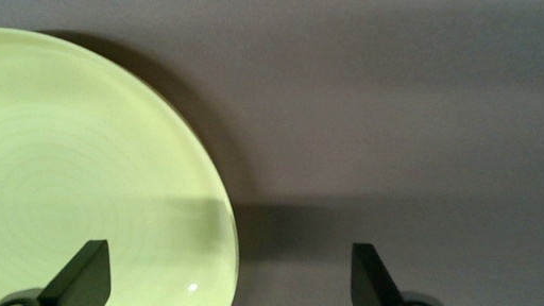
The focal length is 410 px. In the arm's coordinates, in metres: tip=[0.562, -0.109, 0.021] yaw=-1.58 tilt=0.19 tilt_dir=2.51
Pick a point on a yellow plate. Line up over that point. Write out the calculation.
Yellow plate: at (50, 152)
Spot straight below the gripper: (238, 239)
Gap right in the image: about -0.088 m
Gap up in the image: about 0.031 m
Image right, in the arm's axes = (cos(yaw), sin(yaw)) = (cos(-1.58), sin(-1.58)) = (-0.009, -1.000)
Image up, in the arm's axes = (-sin(yaw), cos(yaw)) = (1.000, -0.009)
Move = gap right * image right + gap up * image up = -0.088 * (-0.009, -1.000) + 0.031 * (1.000, -0.009) = (0.032, 0.088) m
New position = tip + move = (0.562, -0.109) + (0.032, 0.088) = (0.594, -0.021) m
Distance to move = sqrt(0.032^2 + 0.088^2) = 0.094 m
Lined up before moving (within 0.02 m)? 0.094 >= 0.02, so no
